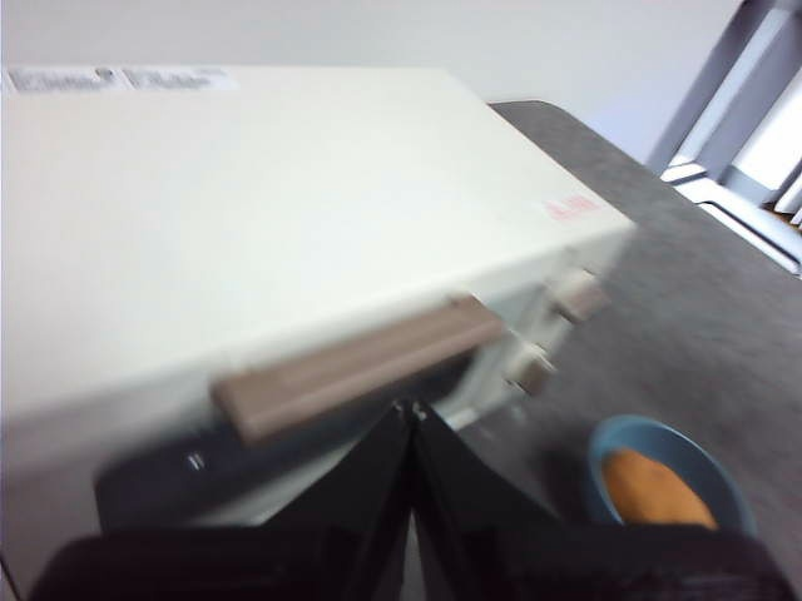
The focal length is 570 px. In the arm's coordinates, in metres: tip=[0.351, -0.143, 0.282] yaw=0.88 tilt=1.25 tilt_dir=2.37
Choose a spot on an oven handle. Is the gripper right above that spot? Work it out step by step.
Oven handle: at (357, 366)
Going straight down, the gripper lands at: (358, 574)
Error right in the picture ≈ -0.005 m
Error up in the picture ≈ 0.091 m
Picture right, in the arm's axes = (cos(yaw), sin(yaw)) = (cos(0.88), sin(0.88)) = (0.637, 0.771)
Picture up, in the arm's axes = (-sin(yaw), cos(yaw)) = (-0.771, 0.637)
Move = error right × picture right + error up × picture up = -0.005 × (0.637, 0.771) + 0.091 × (-0.771, 0.637) = (-0.073, 0.054) m
Target = tip + move = (0.351, -0.143) + (-0.073, 0.054) = (0.278, -0.089) m
Length of the move = √((-0.073)² + 0.054²) = 0.091 m
Lined up (within 0.02 m)? 0.091 ≥ 0.02, so no
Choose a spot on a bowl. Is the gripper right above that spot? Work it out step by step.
Bowl: at (671, 481)
Going straight down, the gripper lands at: (358, 574)
Error right in the picture ≈ 0.249 m
Error up in the picture ≈ 0.163 m
Picture right, in the arm's axes = (cos(yaw), sin(yaw)) = (cos(0.88), sin(0.88)) = (0.637, 0.771)
Picture up, in the arm's axes = (-sin(yaw), cos(yaw)) = (-0.771, 0.637)
Move = error right × picture right + error up × picture up = 0.249 × (0.637, 0.771) + 0.163 × (-0.771, 0.637) = (0.033, 0.296) m
Target = tip + move = (0.351, -0.143) + (0.033, 0.296) = (0.384, 0.153) m
Length of the move = √(0.033² + 0.296²) = 0.298 m
Lined up (within 0.02 m)? 0.298 ≥ 0.02, so no
